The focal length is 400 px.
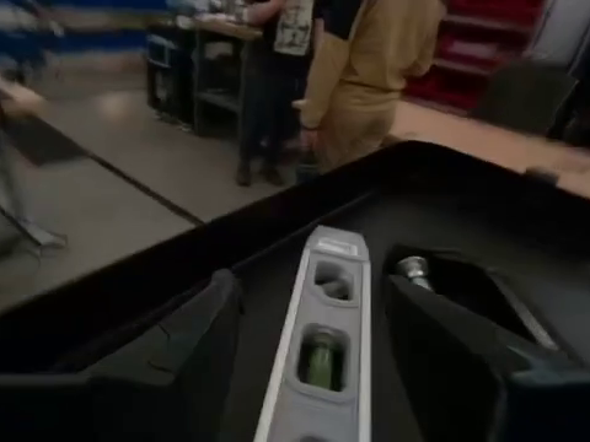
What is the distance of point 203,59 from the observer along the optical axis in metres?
3.207

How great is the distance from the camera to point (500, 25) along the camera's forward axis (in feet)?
9.702

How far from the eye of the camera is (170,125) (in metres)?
3.470

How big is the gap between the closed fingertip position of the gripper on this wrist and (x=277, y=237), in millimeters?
170

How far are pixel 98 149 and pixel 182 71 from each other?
1017 mm

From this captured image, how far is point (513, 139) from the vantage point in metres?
2.102

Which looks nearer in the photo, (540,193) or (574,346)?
(574,346)

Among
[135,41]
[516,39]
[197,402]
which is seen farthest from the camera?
[135,41]

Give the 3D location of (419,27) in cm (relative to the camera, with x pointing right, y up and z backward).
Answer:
(44.8, 69.9, -146.3)

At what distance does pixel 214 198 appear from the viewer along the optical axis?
8.071ft

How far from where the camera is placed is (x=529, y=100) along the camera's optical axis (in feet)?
7.452

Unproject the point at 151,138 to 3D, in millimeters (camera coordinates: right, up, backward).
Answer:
(-1163, 671, -3160)

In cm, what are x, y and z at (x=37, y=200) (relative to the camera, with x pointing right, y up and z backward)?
(-147.5, 11.6, -218.1)

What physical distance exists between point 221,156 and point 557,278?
2.897 metres

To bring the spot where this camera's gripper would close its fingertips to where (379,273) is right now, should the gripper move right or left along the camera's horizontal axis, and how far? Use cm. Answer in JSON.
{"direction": "right", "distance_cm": 5.3}

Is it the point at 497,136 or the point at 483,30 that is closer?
the point at 497,136

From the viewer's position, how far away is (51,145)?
111.36 inches

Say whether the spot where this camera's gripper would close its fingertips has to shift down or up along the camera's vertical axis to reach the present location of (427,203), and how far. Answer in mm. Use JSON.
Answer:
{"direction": "up", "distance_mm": 36}

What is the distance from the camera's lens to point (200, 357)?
0.222 feet

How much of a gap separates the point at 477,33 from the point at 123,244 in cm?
292.7

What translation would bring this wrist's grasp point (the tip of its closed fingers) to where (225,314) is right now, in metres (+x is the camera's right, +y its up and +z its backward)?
(-0.019, 0.000, 0.026)

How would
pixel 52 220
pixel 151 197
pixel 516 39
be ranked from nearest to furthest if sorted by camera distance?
pixel 52 220 → pixel 151 197 → pixel 516 39

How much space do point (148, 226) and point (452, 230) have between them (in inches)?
79.67

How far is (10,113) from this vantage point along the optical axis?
4.961ft

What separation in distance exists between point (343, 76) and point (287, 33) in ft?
2.053

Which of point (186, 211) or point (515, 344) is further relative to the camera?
point (186, 211)

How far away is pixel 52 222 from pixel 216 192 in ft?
3.122
